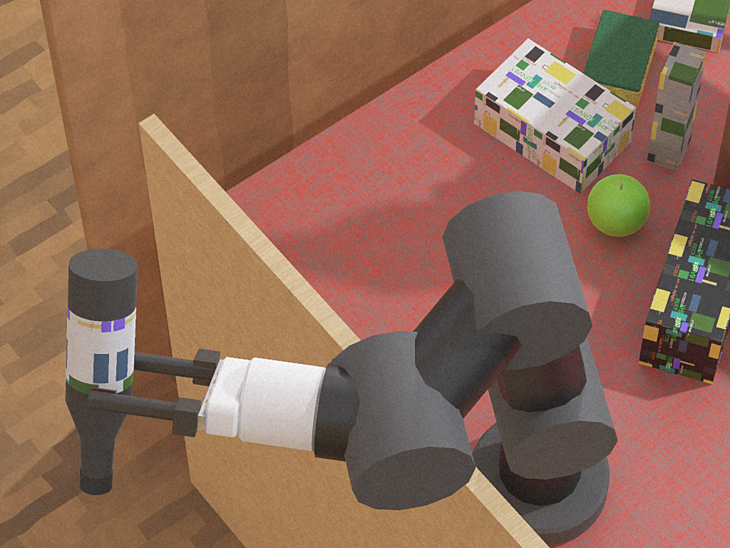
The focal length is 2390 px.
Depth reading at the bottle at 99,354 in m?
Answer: 2.09
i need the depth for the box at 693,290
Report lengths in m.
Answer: 2.51
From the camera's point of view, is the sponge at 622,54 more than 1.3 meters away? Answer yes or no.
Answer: yes
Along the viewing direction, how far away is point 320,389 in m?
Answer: 2.09
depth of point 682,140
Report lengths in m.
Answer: 2.66
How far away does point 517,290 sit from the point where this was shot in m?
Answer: 2.08
